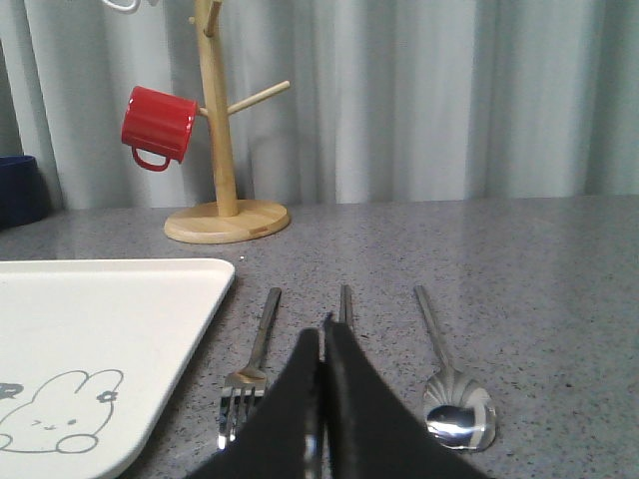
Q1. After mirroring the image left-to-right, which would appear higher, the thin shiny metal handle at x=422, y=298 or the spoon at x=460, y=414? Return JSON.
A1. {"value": "the thin shiny metal handle"}

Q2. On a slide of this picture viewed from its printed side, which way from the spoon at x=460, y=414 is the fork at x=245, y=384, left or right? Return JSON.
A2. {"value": "left"}

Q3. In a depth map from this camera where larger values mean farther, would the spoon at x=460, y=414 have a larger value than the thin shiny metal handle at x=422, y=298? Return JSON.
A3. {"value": "no"}

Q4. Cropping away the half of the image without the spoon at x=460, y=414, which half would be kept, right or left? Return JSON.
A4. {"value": "right"}

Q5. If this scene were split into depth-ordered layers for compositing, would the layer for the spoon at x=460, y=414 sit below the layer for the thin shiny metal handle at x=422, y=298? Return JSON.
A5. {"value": "no"}

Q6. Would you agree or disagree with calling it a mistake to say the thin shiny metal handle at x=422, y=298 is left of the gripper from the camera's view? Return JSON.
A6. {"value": "agree"}

